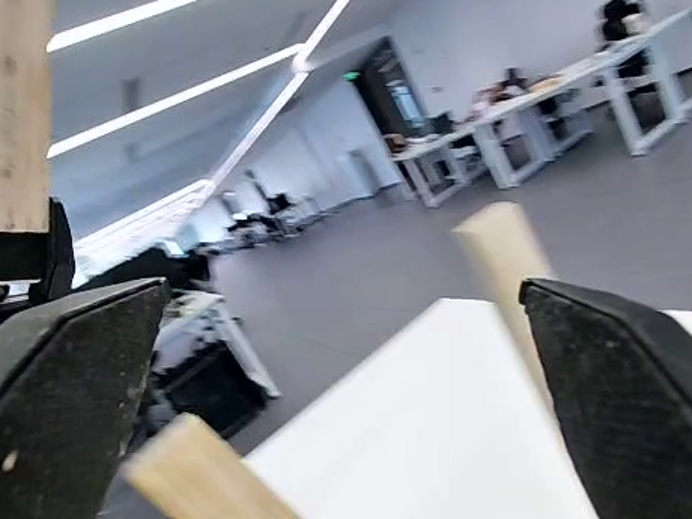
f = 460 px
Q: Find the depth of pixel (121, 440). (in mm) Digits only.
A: 81
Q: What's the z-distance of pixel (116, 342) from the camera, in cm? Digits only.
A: 8
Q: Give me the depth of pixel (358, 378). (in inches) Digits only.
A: 29
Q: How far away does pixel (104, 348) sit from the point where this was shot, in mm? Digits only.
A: 76
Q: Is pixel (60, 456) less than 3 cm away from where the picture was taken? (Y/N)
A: N
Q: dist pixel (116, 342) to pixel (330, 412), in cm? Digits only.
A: 64
